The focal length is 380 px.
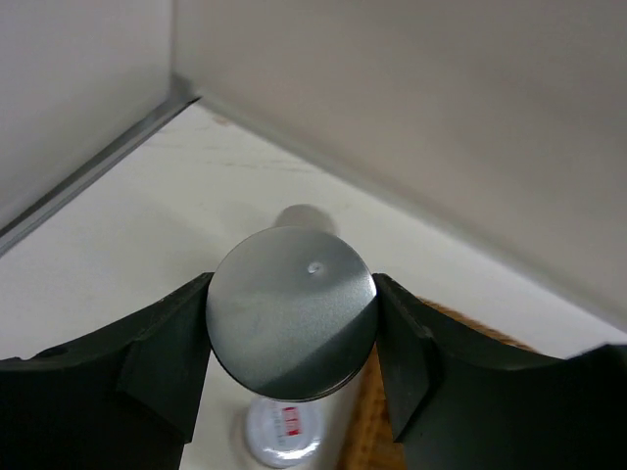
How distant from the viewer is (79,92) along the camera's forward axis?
473mm

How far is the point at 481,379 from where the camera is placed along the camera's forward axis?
2.14 inches

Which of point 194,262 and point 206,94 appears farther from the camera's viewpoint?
point 206,94

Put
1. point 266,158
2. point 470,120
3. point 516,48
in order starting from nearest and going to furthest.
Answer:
point 516,48 → point 470,120 → point 266,158

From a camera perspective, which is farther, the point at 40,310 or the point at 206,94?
the point at 206,94

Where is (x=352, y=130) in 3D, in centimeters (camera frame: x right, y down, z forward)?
(7.0, -16.9, 58.6)

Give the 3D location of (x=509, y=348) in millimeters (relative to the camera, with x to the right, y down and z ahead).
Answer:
(41, 22, 76)

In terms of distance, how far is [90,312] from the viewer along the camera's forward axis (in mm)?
391

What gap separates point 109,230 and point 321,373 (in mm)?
415

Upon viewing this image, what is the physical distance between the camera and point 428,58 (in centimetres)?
46.6

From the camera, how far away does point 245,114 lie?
0.638 metres

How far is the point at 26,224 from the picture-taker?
43.1 centimetres

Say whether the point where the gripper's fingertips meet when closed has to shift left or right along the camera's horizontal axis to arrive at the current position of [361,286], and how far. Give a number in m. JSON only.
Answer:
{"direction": "right", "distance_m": 0.023}

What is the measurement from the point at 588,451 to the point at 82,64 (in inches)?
22.16

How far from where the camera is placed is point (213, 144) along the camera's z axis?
580 mm

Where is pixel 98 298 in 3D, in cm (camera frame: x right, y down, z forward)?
(-22.0, 6.1, 40.2)

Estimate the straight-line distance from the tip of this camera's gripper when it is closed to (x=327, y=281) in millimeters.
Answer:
26

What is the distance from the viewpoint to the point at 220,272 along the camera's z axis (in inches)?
5.02

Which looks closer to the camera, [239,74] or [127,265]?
[127,265]

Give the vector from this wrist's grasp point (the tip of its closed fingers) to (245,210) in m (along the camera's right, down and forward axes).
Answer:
(-0.079, -0.058, 0.376)

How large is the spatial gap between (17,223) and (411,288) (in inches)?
20.01

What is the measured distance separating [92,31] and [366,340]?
50.5 centimetres

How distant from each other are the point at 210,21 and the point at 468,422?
624 mm

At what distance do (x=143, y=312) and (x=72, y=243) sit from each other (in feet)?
1.291

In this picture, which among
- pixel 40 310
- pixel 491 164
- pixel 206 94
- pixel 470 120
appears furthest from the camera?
pixel 206 94

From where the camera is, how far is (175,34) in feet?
1.944

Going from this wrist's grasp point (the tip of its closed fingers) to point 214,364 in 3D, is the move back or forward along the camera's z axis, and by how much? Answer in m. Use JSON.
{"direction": "forward", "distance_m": 0.247}
